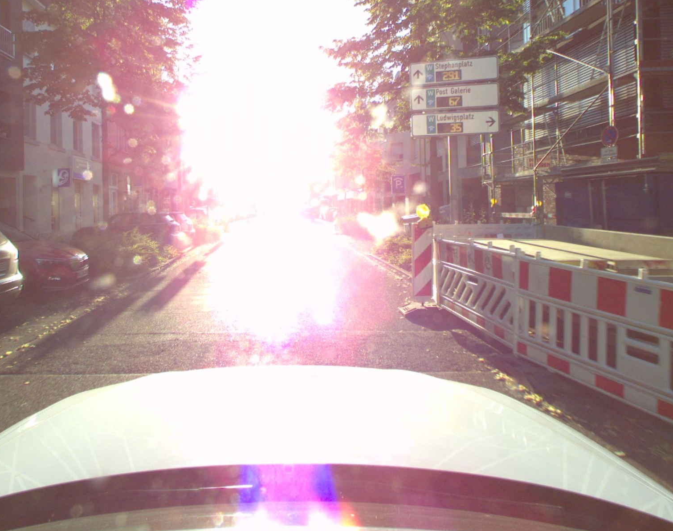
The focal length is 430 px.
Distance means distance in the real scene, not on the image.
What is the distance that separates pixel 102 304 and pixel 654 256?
298 inches

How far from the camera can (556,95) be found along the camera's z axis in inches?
495

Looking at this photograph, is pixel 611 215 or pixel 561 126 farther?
pixel 561 126

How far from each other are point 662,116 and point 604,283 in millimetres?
9967

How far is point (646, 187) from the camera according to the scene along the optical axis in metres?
6.55

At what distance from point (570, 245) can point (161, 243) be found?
1117 cm

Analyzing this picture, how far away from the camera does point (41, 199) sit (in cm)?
1676

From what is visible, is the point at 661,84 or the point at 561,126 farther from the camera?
the point at 561,126

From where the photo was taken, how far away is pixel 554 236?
6.88 meters

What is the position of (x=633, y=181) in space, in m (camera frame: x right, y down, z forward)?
(4.22, -1.26, 6.84)

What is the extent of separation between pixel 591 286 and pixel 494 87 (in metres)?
6.97

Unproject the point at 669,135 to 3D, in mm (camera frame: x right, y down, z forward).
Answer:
(8177, -3294, 11753)

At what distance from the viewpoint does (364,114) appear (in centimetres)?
1228

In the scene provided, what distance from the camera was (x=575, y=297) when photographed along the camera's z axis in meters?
3.80

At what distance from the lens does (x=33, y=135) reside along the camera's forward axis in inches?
628

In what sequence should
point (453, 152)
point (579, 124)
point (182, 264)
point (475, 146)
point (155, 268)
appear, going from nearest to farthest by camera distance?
point (155, 268) < point (182, 264) < point (579, 124) < point (475, 146) < point (453, 152)

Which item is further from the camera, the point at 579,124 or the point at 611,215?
the point at 579,124

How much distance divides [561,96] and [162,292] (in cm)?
1164

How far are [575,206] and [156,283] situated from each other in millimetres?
8093

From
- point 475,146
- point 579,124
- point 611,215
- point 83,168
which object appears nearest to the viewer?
point 611,215

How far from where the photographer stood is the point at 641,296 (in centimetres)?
337

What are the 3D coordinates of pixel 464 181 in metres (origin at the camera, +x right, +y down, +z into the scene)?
(6.69, -4.56, 24.12)

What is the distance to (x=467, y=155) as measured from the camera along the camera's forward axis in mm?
23286
